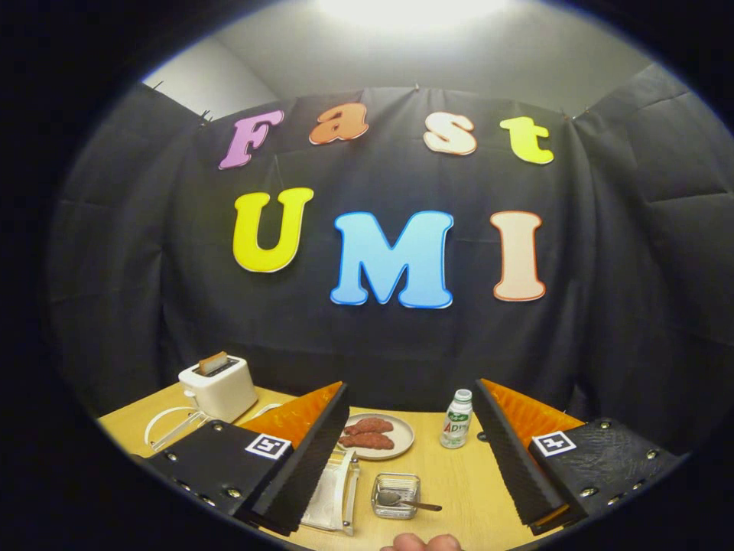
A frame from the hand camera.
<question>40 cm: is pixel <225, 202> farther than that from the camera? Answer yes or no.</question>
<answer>yes</answer>
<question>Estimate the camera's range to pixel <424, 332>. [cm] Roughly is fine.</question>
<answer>66 cm</answer>
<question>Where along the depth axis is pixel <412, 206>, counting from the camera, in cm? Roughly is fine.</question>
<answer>66 cm</answer>
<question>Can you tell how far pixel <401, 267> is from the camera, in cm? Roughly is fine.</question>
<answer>67 cm</answer>
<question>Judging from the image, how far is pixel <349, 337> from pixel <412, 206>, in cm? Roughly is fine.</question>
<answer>46 cm</answer>
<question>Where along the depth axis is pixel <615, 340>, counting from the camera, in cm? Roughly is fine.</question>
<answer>43 cm</answer>
